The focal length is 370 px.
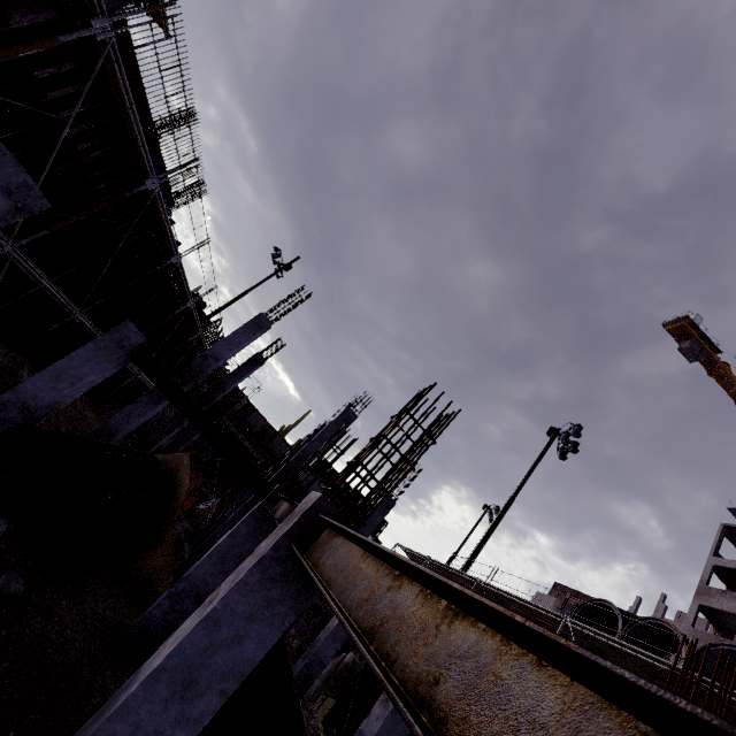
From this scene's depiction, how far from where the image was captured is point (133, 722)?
279cm

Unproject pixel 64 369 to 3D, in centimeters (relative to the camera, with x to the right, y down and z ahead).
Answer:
(-624, 4, 757)

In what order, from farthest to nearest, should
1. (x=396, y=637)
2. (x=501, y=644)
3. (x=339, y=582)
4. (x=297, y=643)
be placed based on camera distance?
1. (x=297, y=643)
2. (x=339, y=582)
3. (x=396, y=637)
4. (x=501, y=644)

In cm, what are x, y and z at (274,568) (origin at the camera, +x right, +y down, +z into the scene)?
(-85, 183, 335)

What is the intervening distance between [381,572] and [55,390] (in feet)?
27.4

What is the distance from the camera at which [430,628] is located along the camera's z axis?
1406 mm

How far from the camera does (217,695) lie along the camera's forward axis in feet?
9.80

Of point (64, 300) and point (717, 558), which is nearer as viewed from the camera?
point (64, 300)

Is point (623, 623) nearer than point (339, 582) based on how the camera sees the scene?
No

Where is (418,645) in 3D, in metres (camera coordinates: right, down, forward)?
(0.19, 1.04, 1.38)

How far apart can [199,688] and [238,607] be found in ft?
1.96

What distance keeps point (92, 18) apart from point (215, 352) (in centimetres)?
890

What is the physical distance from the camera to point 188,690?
2938 millimetres

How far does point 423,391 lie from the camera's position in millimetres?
4551

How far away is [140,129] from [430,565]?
65.6 ft

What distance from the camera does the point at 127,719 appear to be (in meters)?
2.79

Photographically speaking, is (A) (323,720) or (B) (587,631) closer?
(B) (587,631)

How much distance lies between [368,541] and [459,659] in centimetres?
99

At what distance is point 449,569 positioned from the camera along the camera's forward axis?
49.7 ft

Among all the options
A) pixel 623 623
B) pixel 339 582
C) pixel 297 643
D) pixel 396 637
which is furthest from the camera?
pixel 297 643

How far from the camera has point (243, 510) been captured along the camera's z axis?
485 inches

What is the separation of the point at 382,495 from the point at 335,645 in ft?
36.7

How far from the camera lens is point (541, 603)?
16.9 meters
